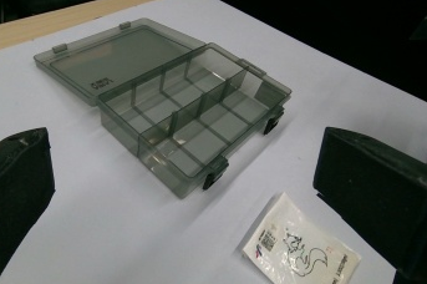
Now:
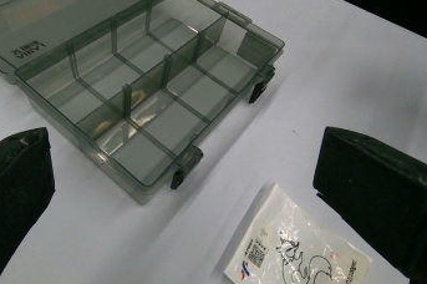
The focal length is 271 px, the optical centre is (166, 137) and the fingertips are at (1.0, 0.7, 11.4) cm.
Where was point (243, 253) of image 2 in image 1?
[258, 238]
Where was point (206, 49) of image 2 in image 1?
[230, 92]
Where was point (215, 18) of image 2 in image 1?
[239, 70]
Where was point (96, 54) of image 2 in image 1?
[148, 90]
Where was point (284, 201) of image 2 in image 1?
[290, 205]
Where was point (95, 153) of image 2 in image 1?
[151, 156]
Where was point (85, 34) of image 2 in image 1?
[145, 74]
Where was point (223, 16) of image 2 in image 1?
[244, 69]
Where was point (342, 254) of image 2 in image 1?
[336, 249]
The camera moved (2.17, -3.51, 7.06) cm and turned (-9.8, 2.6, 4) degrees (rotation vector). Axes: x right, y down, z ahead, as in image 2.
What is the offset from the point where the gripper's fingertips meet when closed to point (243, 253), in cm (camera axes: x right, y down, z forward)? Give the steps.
Same point in image 1: (258, 238)
Lens distortion: small
With the camera's turn undone = (258, 238) rotated by (9.8, -2.6, -4) degrees = (246, 181)
Parallax in y = 181 − 253 = -72 px
Pixels from centre = 181 − 137 = 44 px
Depth = (focal length × move down − pixels from centre × move ahead) ÷ parallax = (271 × (-3.51) − 44 × 7.06) ÷ (-72) = (-951.21 − 310.64) ÷ (-72) = -1261.85 ÷ (-72) = 17.5 cm
Right of the camera = (x − centre x) × depth ÷ focal length = (243 − 166) × 17.5 ÷ 271 = 5.0 cm
Down from the camera = (y − centre y) × depth ÷ focal length = (253 − 137) × 17.5 ÷ 271 = 7.5 cm
From the fingertips = (right, down, depth) − fingertips = (5.0, 7.5, 17.5) − (1.0, 0.7, 11.4) = (4.0, 6.8, 6.1) cm
Would the fingertips close on that exact spot? no
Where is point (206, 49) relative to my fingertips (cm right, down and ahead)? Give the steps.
Same point in image 1: (230, 92)
Lens distortion: small, but the shift is too small to rely on once the turn is undone
Estimated depth ≈ 28.4 cm
Right of the camera = (x − centre x) × depth ÷ focal length = (206 − 166) × 28.4 ÷ 271 = 4.2 cm
Down from the camera = (y − centre y) × depth ÷ focal length = (49 − 137) × 28.4 ÷ 271 = -9.2 cm
From the fingertips = (right, down, depth) − fingertips = (4.2, -9.2, 28.4) − (1.0, 0.7, 11.4) = (3.2, -9.9, 17.0) cm
Would the fingertips close on that exact spot? no
